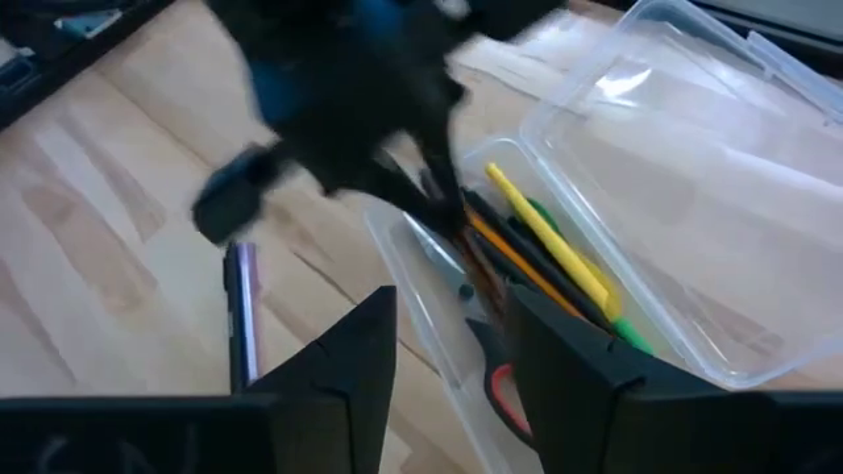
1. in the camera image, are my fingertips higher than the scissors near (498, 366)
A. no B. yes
B
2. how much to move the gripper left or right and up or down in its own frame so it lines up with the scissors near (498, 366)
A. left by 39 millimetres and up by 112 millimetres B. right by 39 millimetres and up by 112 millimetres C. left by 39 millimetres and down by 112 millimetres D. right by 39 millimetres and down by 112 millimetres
D
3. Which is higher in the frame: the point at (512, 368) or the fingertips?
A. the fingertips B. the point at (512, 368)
A
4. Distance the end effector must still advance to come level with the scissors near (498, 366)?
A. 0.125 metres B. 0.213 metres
A
